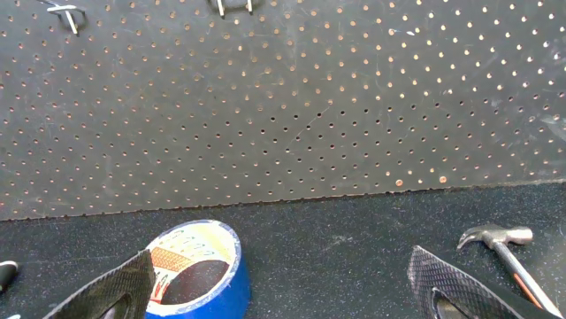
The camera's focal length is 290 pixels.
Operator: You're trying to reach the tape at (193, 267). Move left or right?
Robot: left
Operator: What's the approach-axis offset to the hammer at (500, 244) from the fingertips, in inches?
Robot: 4.7
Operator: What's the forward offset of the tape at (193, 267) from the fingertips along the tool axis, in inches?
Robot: 5.0
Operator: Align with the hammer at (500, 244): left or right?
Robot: right
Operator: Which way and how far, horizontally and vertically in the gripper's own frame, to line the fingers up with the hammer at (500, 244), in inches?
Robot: right: 7.5, then down: 4.3
